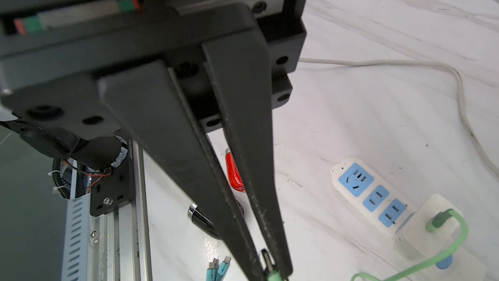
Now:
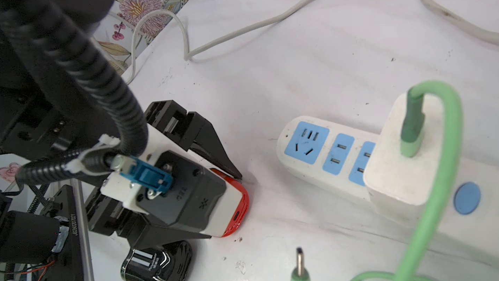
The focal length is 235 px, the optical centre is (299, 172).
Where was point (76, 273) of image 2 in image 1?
[130, 191]
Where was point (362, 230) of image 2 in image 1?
[372, 251]
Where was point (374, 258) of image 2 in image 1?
[374, 271]
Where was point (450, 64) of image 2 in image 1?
[461, 169]
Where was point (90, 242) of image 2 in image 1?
[145, 170]
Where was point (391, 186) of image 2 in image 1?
[415, 242]
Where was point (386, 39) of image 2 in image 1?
[427, 128]
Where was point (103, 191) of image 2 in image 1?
moved
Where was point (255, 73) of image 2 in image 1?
[323, 99]
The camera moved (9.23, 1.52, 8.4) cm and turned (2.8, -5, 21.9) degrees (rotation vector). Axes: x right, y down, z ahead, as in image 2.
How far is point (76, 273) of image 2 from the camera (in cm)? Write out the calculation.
Match in image 1: (130, 191)
Lens distortion: small, but non-square pixels can throw off triangulation
Depth by eye ≈ 31.0 cm
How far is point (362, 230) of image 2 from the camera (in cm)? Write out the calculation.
Match in image 1: (372, 251)
Lens distortion: small, but non-square pixels can throw off triangulation
Depth by eye ≈ 19.0 cm
